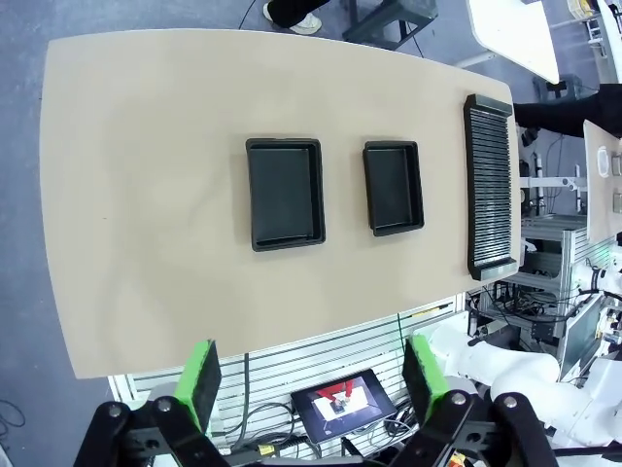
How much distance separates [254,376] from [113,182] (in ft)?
1.774

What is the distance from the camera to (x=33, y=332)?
1113mm

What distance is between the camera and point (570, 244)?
1.451 m

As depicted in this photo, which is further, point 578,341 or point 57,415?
point 578,341

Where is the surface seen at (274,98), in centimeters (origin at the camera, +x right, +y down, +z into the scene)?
(-6.7, -25.2, 60.2)

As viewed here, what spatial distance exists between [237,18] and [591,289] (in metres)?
2.162

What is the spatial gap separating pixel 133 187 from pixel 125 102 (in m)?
0.143

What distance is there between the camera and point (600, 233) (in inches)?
53.63

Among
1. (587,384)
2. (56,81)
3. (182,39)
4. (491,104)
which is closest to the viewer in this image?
(56,81)

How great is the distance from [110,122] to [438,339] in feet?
3.288

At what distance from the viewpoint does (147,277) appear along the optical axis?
1.765 ft

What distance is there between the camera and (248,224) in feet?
1.989

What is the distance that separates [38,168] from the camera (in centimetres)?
107.8

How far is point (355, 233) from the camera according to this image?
2.305 feet

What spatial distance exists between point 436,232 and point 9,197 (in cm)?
154.8

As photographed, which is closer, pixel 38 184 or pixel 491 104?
pixel 491 104

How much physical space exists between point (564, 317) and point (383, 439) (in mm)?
1228

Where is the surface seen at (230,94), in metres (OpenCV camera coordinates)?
(-0.141, -0.249, 0.567)

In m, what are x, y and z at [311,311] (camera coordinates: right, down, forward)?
(0.000, 0.145, 0.677)

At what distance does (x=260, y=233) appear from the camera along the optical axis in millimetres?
616

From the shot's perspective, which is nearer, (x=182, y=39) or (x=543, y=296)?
(x=182, y=39)

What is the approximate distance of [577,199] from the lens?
2.749m

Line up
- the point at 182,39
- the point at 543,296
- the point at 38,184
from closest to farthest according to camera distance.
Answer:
1. the point at 182,39
2. the point at 38,184
3. the point at 543,296
